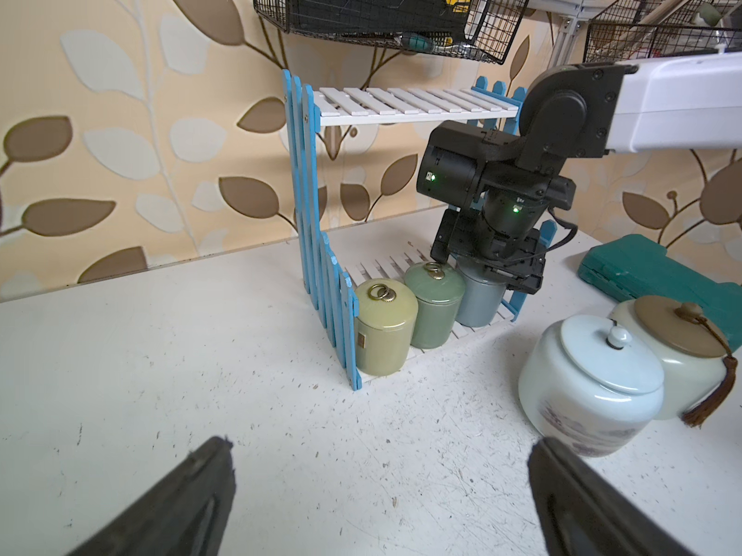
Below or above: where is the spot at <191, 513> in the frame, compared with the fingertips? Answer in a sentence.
The spot at <191, 513> appears below the fingertips in the frame.

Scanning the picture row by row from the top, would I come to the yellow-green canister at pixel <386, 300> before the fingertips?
Yes.

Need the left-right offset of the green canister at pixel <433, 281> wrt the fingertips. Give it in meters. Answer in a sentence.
The off-center distance of the green canister at pixel <433, 281> from the gripper centerline is 0.061 meters to the right.

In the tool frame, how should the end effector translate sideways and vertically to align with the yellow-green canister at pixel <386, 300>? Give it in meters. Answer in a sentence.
The sideways and vertical offset from the gripper's axis to the yellow-green canister at pixel <386, 300> is 0.003 meters to the right and 0.092 meters down.

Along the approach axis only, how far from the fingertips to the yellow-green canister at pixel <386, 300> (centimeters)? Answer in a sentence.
The forward offset of the yellow-green canister at pixel <386, 300> from the gripper's fingertips along the gripper's pointing direction is 23.9 centimeters.

